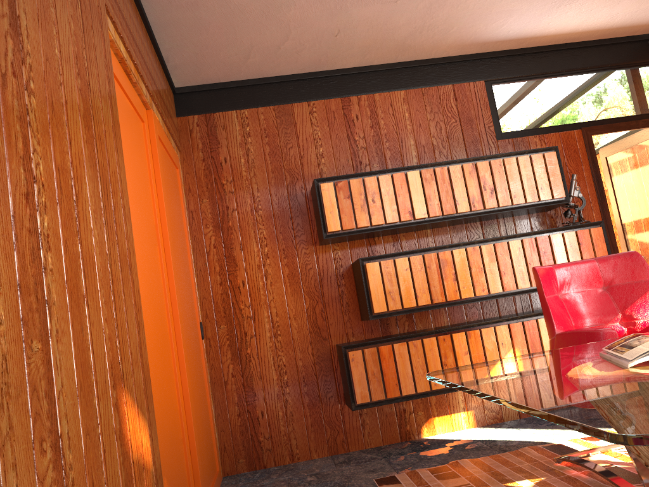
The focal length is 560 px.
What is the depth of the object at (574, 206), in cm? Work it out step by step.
Edges: (572, 174), (576, 223)
Real size ≈ 33.2 cm
Size in pixels = √((576 - 572)² + (223 - 174)²) = 49 px
Distance = focal length · real size / size in pixels = 560 · 33.2 / 49 = 379.4 cm
